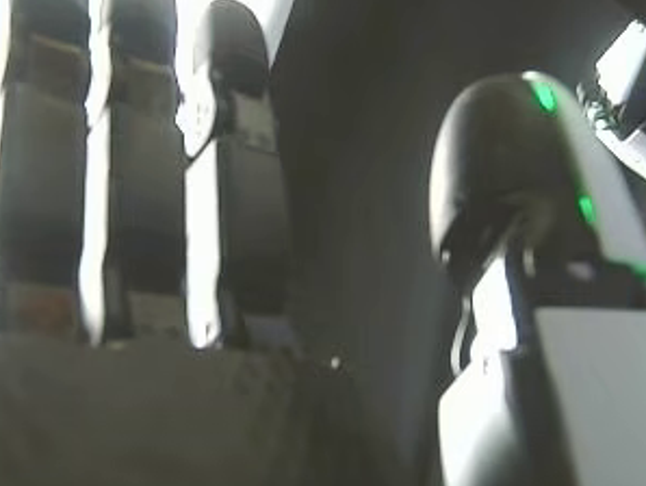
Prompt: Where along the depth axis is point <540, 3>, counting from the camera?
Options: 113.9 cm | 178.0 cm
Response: 113.9 cm

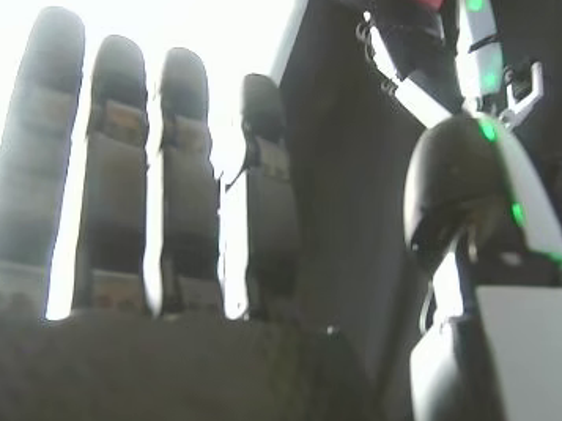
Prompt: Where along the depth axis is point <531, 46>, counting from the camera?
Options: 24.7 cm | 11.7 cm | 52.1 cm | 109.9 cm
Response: 109.9 cm

